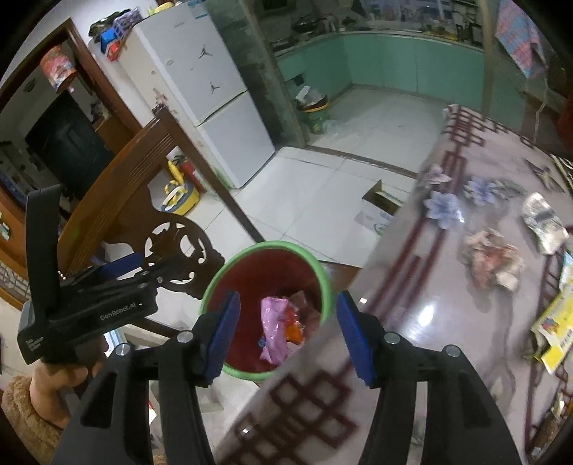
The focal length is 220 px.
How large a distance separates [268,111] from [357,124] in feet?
2.522

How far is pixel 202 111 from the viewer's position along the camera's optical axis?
1.122 metres

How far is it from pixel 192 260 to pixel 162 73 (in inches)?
45.35

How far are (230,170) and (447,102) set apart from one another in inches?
91.12

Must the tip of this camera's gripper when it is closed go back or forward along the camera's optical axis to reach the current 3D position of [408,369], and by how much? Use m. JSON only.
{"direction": "back", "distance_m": 0.072}

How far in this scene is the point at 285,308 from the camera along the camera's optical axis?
0.449 m

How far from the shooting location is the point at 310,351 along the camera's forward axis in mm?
222

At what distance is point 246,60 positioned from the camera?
1.167 meters

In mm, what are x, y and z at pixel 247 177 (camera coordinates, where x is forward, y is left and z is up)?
(1643, 306, 496)

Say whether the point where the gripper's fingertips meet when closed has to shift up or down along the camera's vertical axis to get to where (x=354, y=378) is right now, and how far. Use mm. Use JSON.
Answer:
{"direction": "down", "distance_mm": 104}

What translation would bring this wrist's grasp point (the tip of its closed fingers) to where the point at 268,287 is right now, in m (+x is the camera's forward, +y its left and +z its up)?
(0.385, 0.045, -0.073)

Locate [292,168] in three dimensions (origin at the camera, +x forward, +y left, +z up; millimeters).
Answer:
(1584, -39, 544)

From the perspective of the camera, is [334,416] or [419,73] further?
[419,73]

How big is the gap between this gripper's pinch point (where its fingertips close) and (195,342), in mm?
69

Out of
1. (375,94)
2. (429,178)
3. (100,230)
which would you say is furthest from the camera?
(375,94)

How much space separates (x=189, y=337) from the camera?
0.072m

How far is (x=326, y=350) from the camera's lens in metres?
0.213

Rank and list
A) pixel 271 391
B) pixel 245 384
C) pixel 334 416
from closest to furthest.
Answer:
pixel 334 416, pixel 271 391, pixel 245 384

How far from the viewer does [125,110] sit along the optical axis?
1094mm

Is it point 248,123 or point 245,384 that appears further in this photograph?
point 248,123

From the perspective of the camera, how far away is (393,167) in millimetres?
1274

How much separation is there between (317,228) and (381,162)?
662 mm

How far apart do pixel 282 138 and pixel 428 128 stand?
4.187ft

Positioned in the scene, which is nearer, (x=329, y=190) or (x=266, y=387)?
(x=266, y=387)

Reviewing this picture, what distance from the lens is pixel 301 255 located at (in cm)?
36.4

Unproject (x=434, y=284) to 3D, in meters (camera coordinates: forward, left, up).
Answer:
(0.207, -0.168, -0.049)

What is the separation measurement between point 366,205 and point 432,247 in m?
0.809
